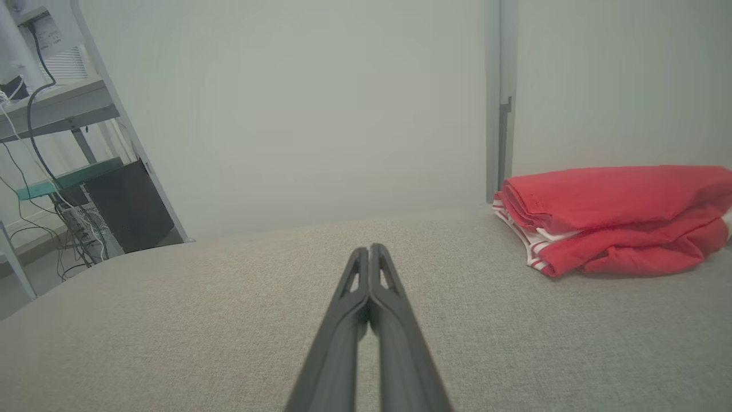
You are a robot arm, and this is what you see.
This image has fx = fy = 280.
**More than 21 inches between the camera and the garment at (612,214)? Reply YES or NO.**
NO

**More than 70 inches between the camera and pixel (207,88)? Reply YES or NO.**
NO

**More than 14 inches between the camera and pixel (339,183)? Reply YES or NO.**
YES

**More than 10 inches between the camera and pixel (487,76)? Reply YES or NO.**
YES

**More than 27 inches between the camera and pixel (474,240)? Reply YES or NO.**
NO

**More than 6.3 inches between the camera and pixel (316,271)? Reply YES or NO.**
YES

